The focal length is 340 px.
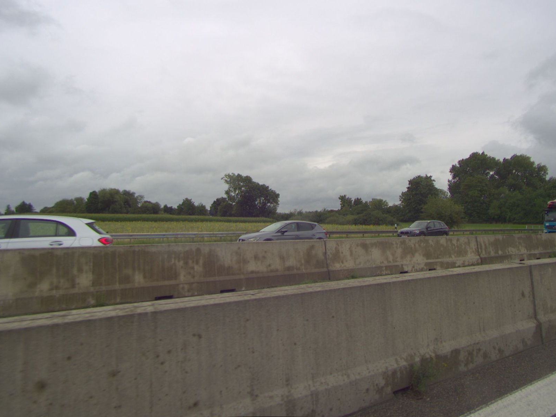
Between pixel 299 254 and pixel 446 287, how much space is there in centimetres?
407

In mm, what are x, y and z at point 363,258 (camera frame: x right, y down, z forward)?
(2041, 1144, 8260)

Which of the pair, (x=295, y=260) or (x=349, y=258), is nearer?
(x=295, y=260)

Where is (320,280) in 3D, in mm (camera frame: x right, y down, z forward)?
(893, 1452, 7169)

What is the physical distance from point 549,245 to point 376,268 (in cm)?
918

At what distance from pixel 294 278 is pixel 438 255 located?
497cm

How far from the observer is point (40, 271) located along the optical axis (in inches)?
192

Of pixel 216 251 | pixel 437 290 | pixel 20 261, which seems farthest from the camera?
pixel 216 251

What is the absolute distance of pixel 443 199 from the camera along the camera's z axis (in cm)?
7865

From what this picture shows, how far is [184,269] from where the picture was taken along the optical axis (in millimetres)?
5938

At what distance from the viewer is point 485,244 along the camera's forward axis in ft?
36.6

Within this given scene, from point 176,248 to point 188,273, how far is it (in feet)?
1.58

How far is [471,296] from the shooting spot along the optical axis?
3565mm

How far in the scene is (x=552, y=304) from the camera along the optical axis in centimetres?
456

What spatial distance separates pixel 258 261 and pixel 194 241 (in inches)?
53.8

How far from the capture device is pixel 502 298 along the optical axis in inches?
154

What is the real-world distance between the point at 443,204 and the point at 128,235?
8158cm

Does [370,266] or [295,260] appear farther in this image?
[370,266]

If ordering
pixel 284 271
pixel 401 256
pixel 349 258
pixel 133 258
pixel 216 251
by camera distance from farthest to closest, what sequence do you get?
pixel 401 256 > pixel 349 258 > pixel 284 271 > pixel 216 251 > pixel 133 258

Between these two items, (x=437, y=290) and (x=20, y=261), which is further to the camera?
(x=20, y=261)

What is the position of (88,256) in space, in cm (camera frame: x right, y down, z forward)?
(-295, 72, 523)

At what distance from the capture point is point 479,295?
3.71 metres

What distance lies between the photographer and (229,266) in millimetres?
6413
